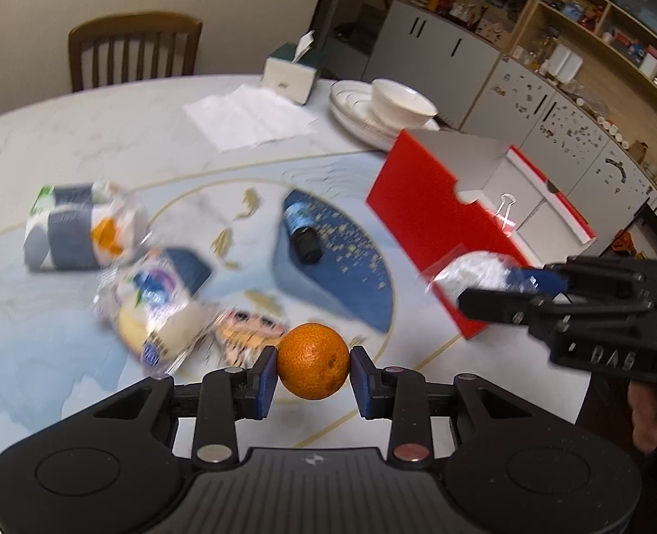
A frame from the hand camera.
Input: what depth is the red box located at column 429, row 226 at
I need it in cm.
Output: About 33.4cm
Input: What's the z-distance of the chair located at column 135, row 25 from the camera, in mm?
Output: About 720mm
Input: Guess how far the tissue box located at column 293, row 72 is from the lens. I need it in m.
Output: About 0.487m
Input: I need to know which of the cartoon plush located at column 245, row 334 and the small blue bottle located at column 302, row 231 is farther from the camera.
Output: The small blue bottle
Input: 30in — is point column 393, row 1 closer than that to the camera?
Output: No
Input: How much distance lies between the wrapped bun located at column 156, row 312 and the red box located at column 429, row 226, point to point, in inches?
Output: About 10.5in
